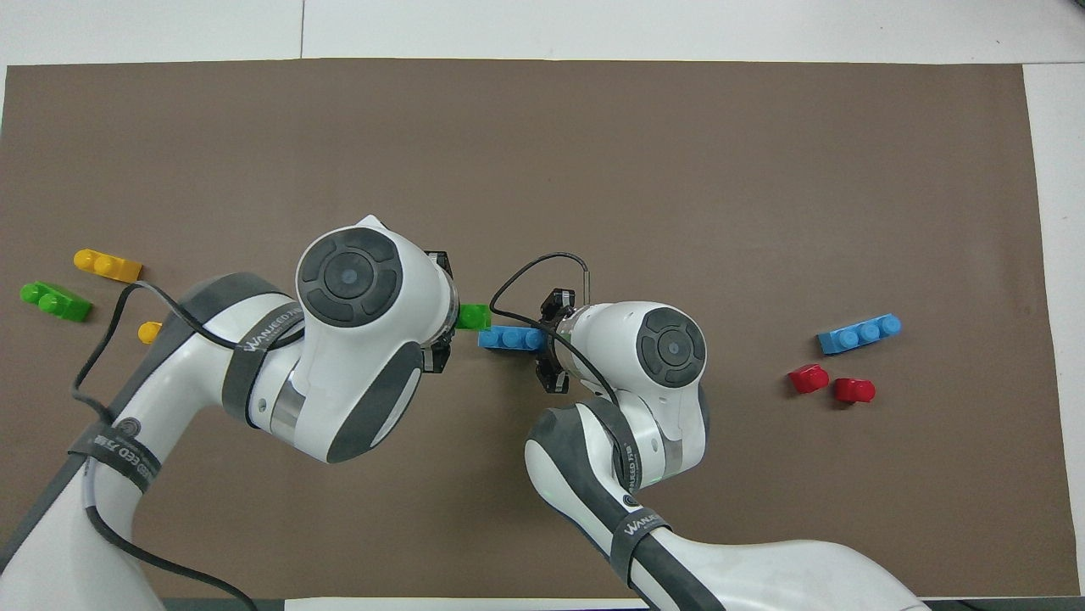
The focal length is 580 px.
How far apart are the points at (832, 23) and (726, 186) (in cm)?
31.8
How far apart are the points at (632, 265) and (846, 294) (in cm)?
31.6
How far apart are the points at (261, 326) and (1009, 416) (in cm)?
98.8
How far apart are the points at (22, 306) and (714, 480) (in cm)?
104.3
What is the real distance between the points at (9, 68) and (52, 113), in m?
0.109
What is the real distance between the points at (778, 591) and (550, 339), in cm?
36.8
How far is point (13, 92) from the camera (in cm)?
91.3
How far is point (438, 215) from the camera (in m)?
0.877
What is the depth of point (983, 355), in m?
0.848
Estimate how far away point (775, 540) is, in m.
0.818
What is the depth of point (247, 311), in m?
0.420
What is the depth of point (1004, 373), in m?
0.846
